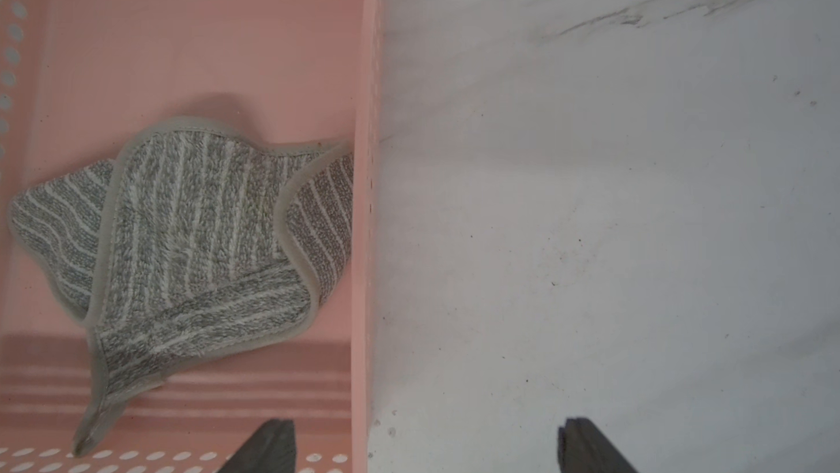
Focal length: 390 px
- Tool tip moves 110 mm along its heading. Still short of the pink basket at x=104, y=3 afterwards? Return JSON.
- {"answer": true}
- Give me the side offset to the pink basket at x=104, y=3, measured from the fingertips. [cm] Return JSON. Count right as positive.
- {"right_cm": -23.9}
